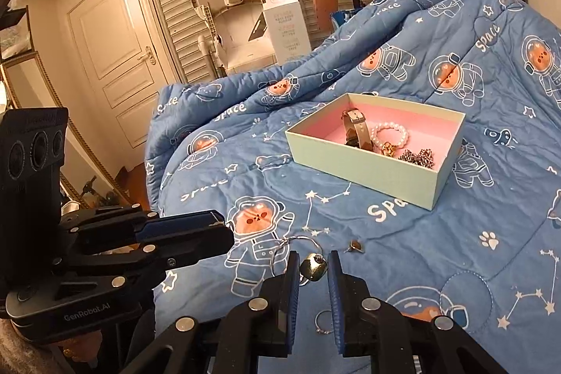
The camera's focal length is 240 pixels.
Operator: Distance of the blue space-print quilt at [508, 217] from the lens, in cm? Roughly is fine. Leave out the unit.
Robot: 19
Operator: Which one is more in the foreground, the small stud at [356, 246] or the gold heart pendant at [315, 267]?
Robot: gold heart pendant
